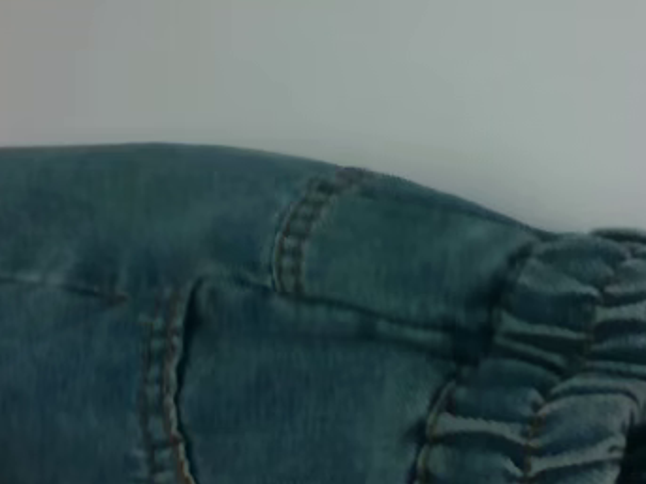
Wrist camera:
what is distance of the back pocket located at <281, 411> to the camera
Roughly is fine. Tell me briefly.
Answer:
Roughly 26 cm.
Please estimate how far the back pocket located at <281, 411> lies from the surface at <25, 168>. Roughly is fine. Tell me briefly.
Answer:
It's about 12 cm.
Measure the straight-line distance from the surface at <236, 238> to the surface at <76, 388>. Roughly is fine. Tell me briefly.
Answer:
Close to 5 cm.
I'm trying to tell which is farther from the camera, the surface at <25, 168> or the surface at <76, 388>. Tell me briefly.
Answer:
My answer is the surface at <25, 168>.
How far would I have to move to get from the surface at <196, 321> to the surface at <543, 356> in a straight line? Roughly is fine. Tell me briefly.
Answer:
It's about 9 cm.
How far is the surface at <588, 72> to the surface at <142, 456>? Roughly is fine. Tell me briefly.
Answer:
Roughly 15 cm.
Compute the depth of the surface at <588, 72> in camera coordinates. Roughly is fine. Tell me briefly.
Answer:
Its depth is about 29 cm.
